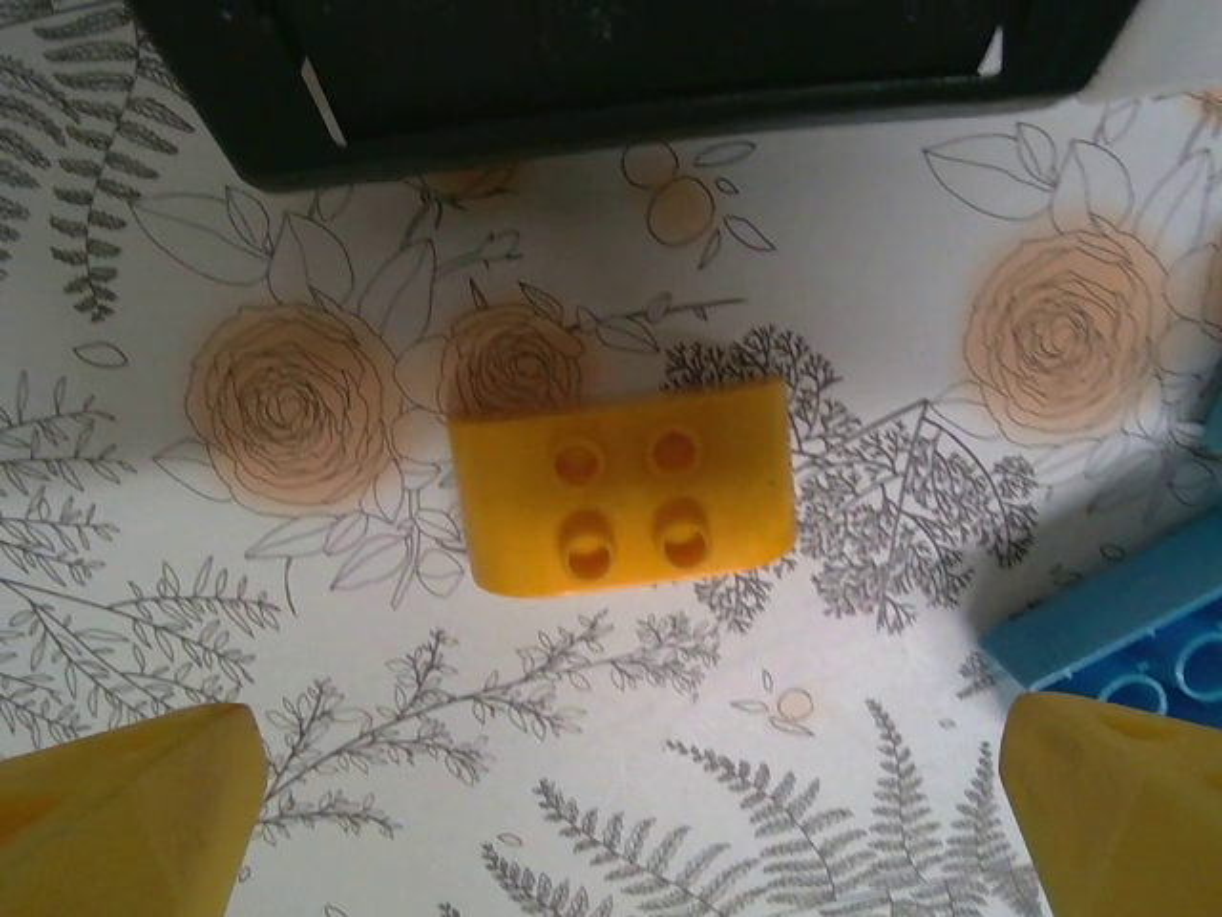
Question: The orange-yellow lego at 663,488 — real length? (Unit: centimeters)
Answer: 5.9 centimeters.

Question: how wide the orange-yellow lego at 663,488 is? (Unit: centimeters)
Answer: 3.1 centimeters.

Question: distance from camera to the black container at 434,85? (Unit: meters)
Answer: 0.095 meters.

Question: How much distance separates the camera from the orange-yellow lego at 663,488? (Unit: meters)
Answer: 0.125 meters.

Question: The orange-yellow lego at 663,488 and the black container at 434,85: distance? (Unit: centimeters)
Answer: 6.8 centimeters.

